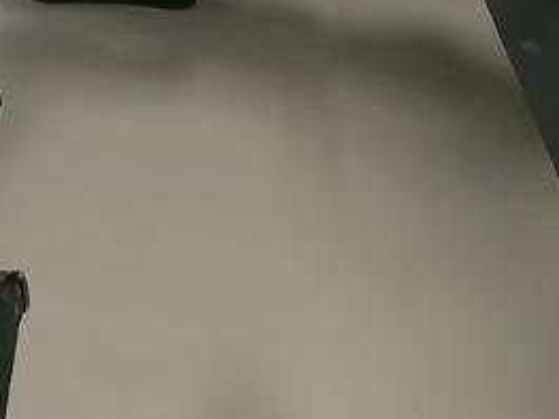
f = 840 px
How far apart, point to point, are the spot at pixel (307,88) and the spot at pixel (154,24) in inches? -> approximately 2.7 in
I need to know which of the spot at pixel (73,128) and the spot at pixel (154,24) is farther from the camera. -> the spot at pixel (154,24)
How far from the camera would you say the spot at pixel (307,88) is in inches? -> approximately 11.9 in
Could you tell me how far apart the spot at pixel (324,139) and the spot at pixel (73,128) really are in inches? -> approximately 3.2 in
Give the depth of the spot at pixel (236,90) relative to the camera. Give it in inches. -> approximately 11.6 in
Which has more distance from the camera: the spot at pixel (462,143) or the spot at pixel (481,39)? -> the spot at pixel (481,39)
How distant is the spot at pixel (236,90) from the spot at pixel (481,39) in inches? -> approximately 4.4 in
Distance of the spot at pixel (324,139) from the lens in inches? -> approximately 11.1 in
